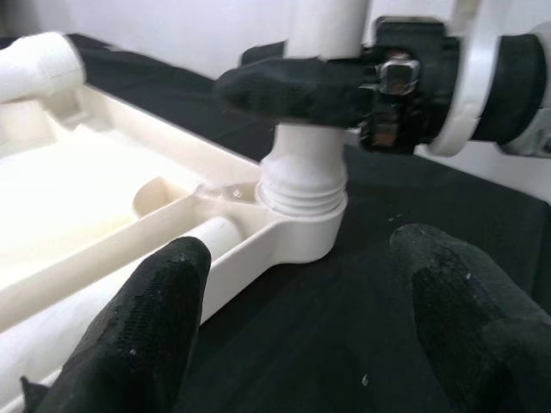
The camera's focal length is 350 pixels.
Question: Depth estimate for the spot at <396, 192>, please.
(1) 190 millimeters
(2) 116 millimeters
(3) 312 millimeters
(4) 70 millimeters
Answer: 3

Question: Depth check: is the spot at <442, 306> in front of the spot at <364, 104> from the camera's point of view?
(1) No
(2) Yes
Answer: 2

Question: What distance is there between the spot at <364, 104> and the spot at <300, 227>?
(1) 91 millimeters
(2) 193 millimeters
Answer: 1

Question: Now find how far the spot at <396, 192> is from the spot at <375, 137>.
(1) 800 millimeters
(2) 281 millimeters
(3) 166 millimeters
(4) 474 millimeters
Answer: 3

